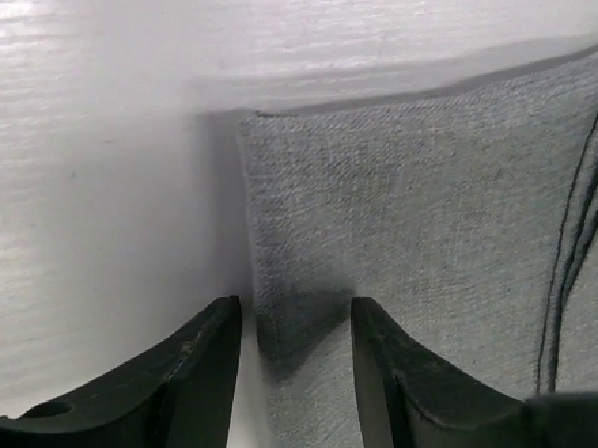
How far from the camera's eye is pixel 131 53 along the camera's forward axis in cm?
11.9

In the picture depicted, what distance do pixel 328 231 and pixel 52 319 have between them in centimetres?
7.5

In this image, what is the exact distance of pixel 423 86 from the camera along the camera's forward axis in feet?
0.462

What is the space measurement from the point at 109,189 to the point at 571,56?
0.427 ft

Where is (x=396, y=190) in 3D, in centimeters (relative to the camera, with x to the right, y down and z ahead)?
(2.7, -0.9, 14.8)

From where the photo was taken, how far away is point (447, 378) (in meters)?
0.084

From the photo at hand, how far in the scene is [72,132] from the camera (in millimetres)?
122

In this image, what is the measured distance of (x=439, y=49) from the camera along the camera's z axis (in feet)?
0.453

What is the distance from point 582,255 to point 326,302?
0.091 meters

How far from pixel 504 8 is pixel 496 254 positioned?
0.072m

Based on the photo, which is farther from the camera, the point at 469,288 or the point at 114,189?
the point at 469,288

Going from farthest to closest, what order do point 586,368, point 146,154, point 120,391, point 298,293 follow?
1. point 586,368
2. point 298,293
3. point 146,154
4. point 120,391

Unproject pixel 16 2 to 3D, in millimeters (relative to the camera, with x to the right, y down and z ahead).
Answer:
(-57, -45, 110)

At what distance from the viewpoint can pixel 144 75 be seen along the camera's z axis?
12.1 centimetres

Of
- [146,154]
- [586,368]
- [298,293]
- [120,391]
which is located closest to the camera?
[120,391]

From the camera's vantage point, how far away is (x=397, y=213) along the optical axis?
151 millimetres

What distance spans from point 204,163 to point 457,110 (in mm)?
68

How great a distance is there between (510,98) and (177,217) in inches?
3.75

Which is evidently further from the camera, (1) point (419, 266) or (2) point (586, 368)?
(2) point (586, 368)

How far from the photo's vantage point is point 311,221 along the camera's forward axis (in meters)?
0.143

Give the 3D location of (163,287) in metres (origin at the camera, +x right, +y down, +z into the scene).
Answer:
(-0.036, 0.017, 0.142)

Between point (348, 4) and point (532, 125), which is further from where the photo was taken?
point (532, 125)

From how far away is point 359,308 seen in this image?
126 mm
